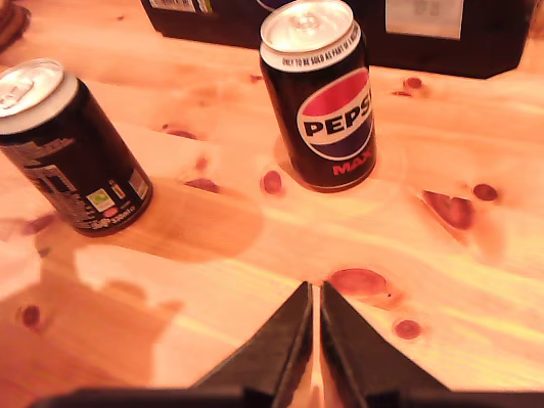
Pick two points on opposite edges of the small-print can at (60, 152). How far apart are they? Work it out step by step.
Actual span ≈ 6.5 cm
Opposite edges: (29, 181), (105, 112)
Span in pixels = sqrt((105 - 29)^2 + (181 - 112)^2) = 103 px
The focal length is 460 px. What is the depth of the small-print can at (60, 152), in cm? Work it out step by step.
Distance = focal length * actual span / span in pixels = 460 * 6.5 / 103 = 29.0 cm
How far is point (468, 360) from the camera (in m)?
0.239
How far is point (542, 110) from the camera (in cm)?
34.1
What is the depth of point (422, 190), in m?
0.315
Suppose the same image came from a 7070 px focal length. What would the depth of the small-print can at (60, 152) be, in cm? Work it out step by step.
Distance = focal length * actual span / span in pixels = 7070 * 6.5 / 103 = 446.2 cm
